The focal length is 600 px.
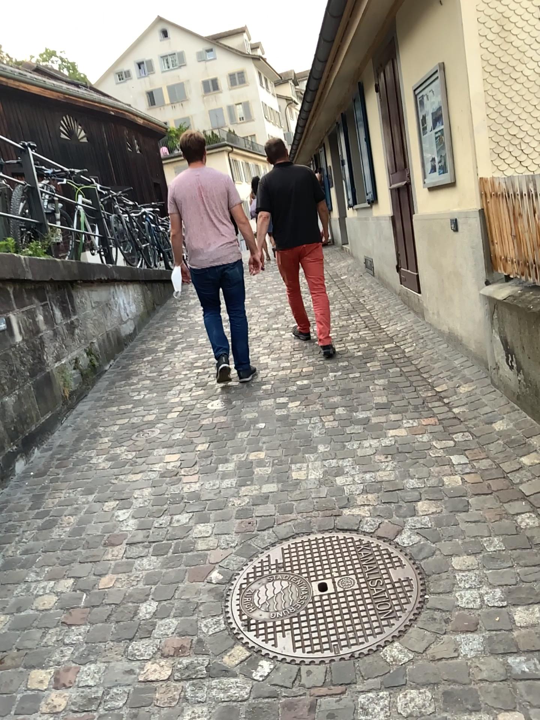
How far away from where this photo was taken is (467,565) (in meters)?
2.20

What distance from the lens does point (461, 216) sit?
3.81m

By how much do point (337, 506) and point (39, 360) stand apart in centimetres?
260

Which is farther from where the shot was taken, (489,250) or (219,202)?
(219,202)

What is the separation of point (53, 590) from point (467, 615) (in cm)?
161

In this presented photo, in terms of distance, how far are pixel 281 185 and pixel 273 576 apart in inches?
134

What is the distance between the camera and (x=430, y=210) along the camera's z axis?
14.6ft

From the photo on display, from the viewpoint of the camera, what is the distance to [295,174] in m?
4.95

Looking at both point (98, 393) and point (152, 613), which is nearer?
point (152, 613)

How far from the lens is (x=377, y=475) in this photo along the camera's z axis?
9.66 feet

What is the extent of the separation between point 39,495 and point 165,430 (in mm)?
911

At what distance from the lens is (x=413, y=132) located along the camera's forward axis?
4684 millimetres

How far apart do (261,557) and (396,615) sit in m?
0.64

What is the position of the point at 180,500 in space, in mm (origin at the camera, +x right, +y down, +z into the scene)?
(-457, 716, 3012)

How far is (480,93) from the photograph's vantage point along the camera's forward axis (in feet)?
10.9

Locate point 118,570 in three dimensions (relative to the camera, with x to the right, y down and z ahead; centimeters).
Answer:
(-64, 89, 252)

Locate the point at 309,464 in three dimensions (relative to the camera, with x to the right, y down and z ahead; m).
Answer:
(0.20, 0.56, 3.18)

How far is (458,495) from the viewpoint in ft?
8.70

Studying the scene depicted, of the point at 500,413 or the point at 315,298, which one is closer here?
the point at 500,413

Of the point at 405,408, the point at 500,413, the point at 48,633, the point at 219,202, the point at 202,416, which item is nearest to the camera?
the point at 48,633

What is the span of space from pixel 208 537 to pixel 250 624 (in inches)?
24.2

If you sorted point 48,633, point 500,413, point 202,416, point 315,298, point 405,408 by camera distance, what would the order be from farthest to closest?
point 315,298
point 202,416
point 405,408
point 500,413
point 48,633

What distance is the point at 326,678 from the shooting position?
1.82m
